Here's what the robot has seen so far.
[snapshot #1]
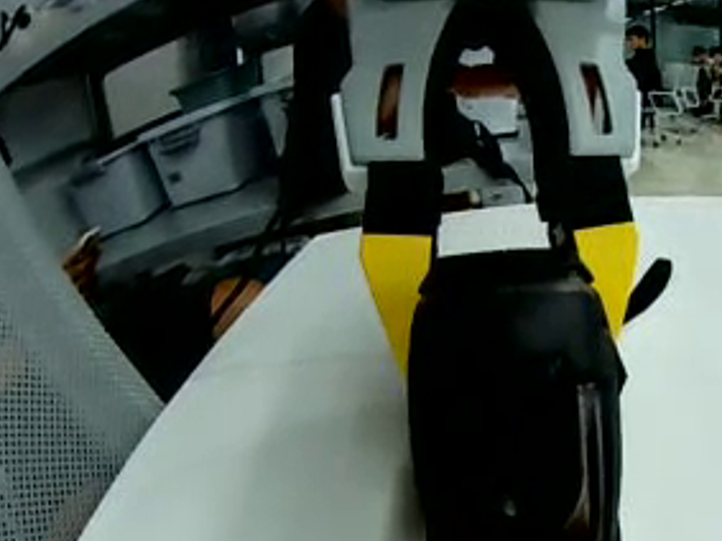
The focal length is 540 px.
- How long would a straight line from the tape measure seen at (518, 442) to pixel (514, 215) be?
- It comes to 16.0 in.
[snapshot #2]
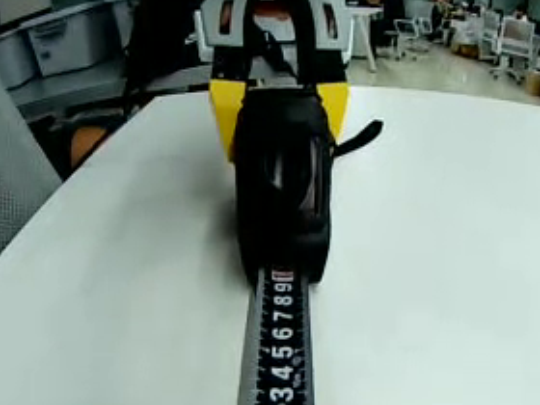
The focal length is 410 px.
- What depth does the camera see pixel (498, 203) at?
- It's roughly 10.7 in from the lens.
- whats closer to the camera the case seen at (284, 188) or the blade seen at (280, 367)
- Should be the blade.
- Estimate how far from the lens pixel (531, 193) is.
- Approximately 11.2 in.
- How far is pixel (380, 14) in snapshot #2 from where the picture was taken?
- Maybe 180.1 in.
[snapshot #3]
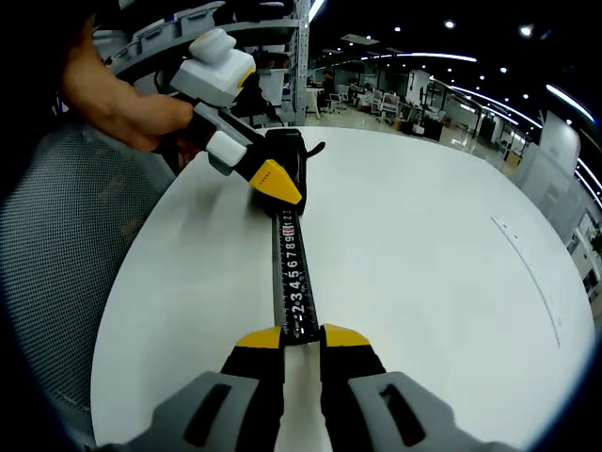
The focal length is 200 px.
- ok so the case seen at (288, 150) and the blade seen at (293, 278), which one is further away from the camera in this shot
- That's the case.
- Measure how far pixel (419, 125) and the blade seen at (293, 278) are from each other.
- About 192.7 in, straight-line.
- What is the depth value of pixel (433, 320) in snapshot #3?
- The depth is 5.2 in.
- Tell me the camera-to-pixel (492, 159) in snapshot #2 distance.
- 13.5 in, roughly.
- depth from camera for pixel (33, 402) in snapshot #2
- Roughly 5.5 in from the viewpoint.
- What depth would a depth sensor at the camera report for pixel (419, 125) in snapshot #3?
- Somewhere near 137.1 in.
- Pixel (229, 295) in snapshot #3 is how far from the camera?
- 5.9 in.
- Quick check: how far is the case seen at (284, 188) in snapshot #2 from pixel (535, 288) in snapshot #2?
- approx 5.9 in
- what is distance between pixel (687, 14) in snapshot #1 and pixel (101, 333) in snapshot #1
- Just about 247.1 in.
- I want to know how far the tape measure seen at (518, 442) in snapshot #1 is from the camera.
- I'd estimate 3.7 in.
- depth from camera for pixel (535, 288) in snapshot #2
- Approximately 7.5 in.
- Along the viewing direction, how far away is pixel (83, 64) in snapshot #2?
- Approximately 51.1 in.
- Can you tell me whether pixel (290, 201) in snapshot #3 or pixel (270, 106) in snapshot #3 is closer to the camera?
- The closer one is pixel (290, 201) in snapshot #3.
